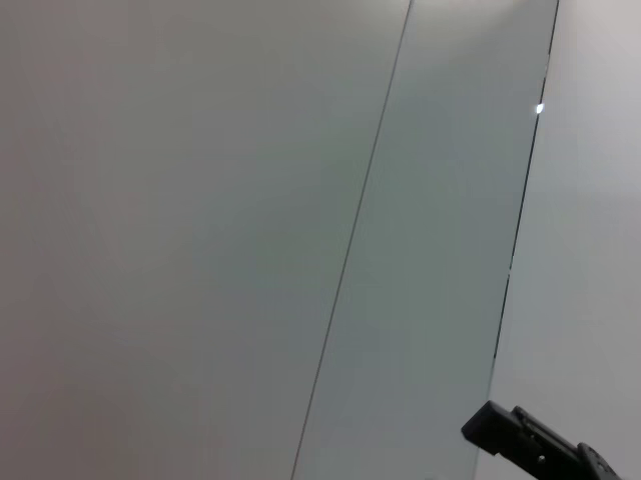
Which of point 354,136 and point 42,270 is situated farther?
point 354,136

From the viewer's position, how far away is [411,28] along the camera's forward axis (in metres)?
0.699

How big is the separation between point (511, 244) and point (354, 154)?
0.398 m

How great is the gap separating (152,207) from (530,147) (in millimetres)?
691

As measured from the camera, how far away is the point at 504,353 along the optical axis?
89.7 cm

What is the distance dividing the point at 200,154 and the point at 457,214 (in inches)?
16.54

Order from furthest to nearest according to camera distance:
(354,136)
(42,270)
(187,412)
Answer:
(354,136) → (187,412) → (42,270)

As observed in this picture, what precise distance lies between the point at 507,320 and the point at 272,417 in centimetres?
47.8

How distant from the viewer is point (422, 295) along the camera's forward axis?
0.745 metres

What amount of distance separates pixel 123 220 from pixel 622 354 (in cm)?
68.7

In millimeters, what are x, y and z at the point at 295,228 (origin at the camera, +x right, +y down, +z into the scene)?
(-17, -13, 570)

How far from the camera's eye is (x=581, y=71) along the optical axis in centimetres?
96.7

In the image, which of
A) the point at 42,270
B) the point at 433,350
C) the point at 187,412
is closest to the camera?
the point at 42,270

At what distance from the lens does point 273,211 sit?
0.547 m

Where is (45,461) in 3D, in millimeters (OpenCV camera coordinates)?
(-176, 144, 403)

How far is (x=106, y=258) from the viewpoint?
0.429 m

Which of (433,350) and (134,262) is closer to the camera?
(134,262)

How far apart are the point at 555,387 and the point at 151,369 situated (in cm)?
60.9

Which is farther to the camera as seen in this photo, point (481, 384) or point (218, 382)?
point (481, 384)

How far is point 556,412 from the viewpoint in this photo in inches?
33.11

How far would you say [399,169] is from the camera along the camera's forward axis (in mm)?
695

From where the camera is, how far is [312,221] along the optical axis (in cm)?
58.8

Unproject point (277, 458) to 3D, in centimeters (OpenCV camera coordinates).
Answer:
(-3.3, 20.0, 56.7)
